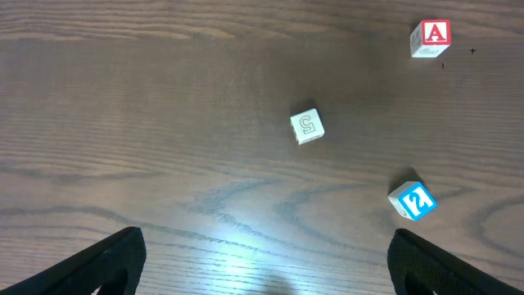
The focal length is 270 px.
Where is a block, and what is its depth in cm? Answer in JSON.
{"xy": [430, 38], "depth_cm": 28.8}
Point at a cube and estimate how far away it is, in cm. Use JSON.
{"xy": [306, 124], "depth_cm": 29.2}
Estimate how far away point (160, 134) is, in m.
0.34
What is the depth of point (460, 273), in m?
0.06
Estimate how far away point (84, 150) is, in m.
0.35
